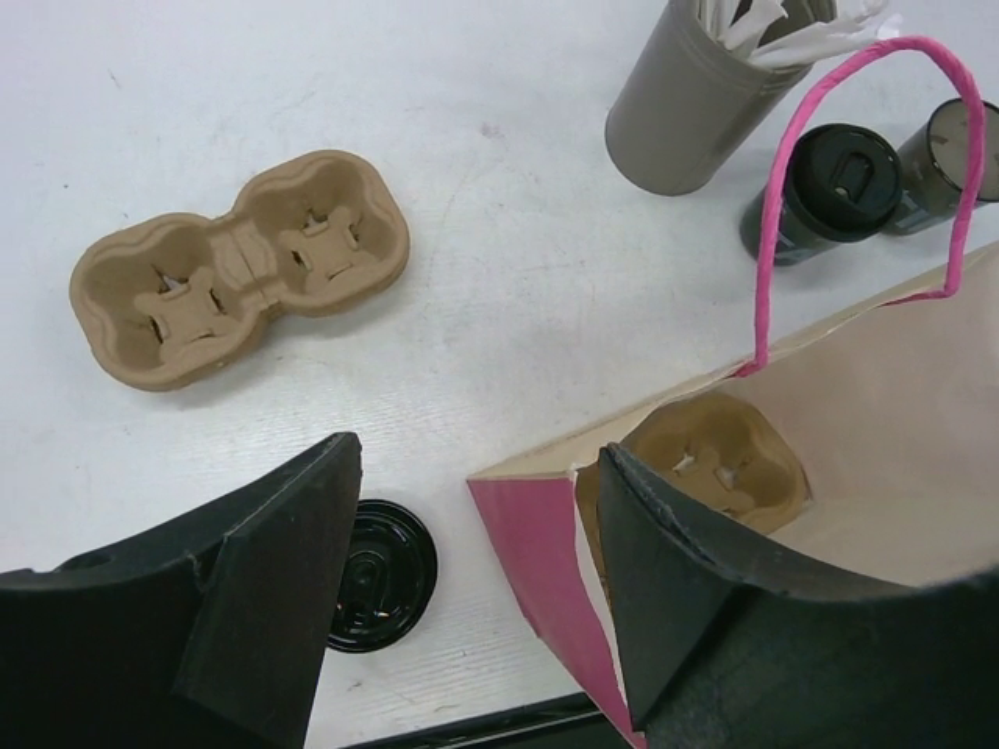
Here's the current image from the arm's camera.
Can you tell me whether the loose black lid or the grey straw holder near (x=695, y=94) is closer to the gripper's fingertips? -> The loose black lid
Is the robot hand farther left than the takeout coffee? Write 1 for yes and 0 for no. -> 1
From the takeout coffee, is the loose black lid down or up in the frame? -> Down
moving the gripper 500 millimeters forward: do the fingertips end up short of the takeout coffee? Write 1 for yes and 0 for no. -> 0
